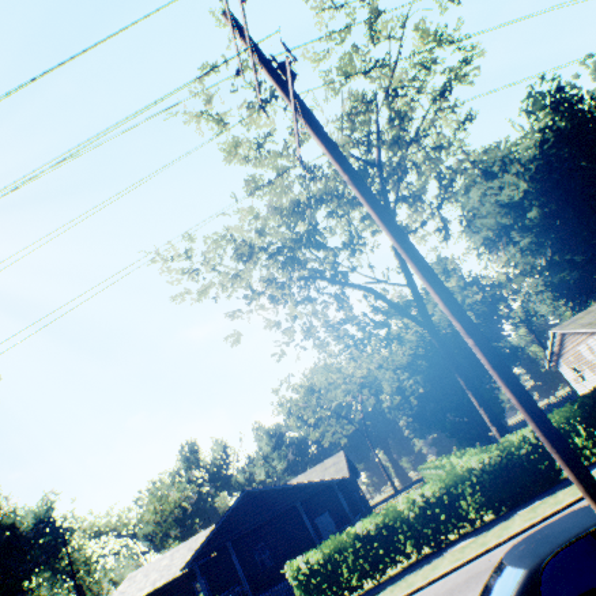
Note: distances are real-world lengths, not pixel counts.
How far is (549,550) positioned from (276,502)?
2324cm

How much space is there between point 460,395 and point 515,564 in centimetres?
5580

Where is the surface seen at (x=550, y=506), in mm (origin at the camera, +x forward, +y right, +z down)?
(13462, 7956, 6614)

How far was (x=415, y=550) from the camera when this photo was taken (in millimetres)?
17188

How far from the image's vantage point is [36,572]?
73.7m

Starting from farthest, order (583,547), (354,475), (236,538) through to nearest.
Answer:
1. (354,475)
2. (236,538)
3. (583,547)

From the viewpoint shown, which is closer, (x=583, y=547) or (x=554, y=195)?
(x=583, y=547)

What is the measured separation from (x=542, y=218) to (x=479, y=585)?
52.4m

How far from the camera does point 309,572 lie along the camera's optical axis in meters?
16.6

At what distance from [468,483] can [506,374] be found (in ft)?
45.4

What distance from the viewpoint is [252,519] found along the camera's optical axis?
1019 inches

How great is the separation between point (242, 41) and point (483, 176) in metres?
57.4

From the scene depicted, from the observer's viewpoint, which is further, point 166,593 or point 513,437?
point 166,593

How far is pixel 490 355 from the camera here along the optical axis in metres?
5.48

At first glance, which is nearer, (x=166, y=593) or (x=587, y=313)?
(x=166, y=593)

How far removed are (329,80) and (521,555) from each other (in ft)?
67.5

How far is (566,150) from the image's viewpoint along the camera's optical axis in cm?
5489

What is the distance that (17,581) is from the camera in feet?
223

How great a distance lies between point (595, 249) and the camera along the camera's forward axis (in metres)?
57.8

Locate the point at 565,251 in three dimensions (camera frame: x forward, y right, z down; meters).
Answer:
(56.77, 33.97, -5.78)

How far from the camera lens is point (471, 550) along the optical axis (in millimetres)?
13493

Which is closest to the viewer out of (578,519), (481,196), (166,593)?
(578,519)

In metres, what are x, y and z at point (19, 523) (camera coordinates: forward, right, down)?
(72.26, -48.61, 39.40)
